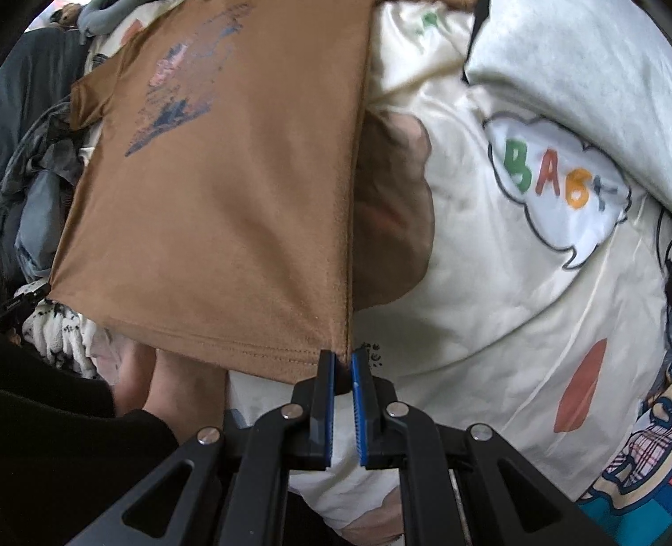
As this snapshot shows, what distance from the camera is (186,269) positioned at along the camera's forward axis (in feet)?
0.65

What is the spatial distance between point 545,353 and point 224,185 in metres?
0.32

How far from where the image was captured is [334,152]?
0.18 metres

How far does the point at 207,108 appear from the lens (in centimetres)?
25.8

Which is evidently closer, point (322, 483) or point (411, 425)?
point (411, 425)

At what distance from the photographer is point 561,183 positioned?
169 millimetres

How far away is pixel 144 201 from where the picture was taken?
255 mm

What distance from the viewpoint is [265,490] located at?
45mm

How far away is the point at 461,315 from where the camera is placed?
0.20 m

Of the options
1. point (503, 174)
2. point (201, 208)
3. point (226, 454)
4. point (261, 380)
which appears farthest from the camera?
point (261, 380)

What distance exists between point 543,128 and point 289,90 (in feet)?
0.76

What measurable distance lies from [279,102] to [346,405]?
0.29m

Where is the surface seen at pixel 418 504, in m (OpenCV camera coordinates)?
(0.018, 0.050, 0.041)

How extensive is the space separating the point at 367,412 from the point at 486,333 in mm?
163

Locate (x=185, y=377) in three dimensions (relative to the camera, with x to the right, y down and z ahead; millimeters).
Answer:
(-169, 114, 254)

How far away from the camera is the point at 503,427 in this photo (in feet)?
0.64

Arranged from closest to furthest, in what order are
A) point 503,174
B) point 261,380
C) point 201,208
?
point 503,174 < point 201,208 < point 261,380

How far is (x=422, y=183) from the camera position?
0.21 m

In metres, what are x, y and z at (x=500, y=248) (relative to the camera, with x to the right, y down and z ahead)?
(0.129, -0.020, 0.187)

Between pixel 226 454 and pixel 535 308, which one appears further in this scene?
pixel 535 308

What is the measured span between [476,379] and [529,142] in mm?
212

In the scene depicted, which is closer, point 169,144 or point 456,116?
point 456,116

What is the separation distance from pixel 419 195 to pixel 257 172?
13.3cm
